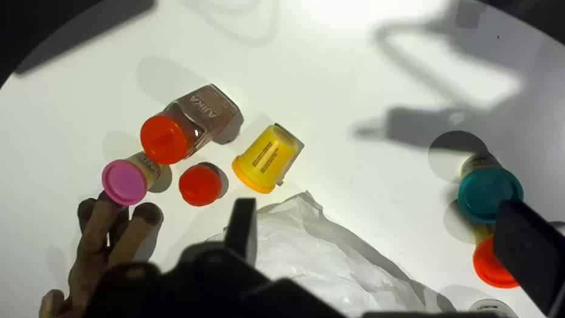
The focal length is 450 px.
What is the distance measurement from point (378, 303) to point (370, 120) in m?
0.196

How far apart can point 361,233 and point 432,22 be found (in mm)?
229

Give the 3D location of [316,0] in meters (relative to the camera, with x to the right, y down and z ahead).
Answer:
(0.032, -0.145, 0.406)

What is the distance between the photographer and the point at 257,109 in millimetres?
466

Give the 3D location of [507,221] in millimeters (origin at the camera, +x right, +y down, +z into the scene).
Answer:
(76, 21, 149)

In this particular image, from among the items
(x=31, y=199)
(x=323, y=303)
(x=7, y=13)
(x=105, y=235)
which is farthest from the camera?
(x=7, y=13)

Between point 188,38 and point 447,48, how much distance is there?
252mm

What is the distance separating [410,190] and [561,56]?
17.9cm

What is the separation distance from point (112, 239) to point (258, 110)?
0.749 ft

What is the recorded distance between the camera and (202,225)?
1.779ft

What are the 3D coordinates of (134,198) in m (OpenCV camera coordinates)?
(-0.157, 0.042, 0.478)

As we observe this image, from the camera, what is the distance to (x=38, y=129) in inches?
21.80

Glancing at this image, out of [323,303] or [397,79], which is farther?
[397,79]

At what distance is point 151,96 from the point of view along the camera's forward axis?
0.494 metres

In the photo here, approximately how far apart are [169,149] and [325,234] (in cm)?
18.4

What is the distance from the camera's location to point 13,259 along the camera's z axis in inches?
25.83

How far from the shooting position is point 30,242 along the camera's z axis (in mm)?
633

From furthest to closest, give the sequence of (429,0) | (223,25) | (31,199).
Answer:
(31,199) → (223,25) → (429,0)

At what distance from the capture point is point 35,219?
2.012ft

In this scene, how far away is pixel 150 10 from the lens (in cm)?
45.4

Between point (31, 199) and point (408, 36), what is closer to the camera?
point (408, 36)

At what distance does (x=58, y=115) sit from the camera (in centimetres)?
53.8
